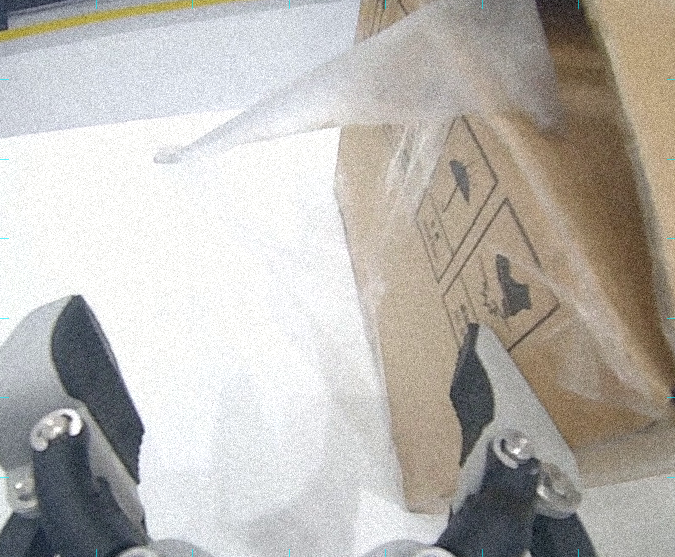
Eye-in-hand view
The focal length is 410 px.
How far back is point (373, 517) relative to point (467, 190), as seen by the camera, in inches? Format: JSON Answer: {"estimate_in": 2}
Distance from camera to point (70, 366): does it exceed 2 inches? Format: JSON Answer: {"estimate": true}
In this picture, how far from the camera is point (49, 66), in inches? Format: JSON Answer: {"estimate_in": 58}
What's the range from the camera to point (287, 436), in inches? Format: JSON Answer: {"estimate_in": 8}
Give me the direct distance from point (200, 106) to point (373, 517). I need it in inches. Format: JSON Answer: {"estimate_in": 59}
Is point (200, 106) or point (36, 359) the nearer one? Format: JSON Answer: {"estimate": "point (36, 359)"}
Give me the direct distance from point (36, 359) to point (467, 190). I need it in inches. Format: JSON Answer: {"estimate_in": 5}
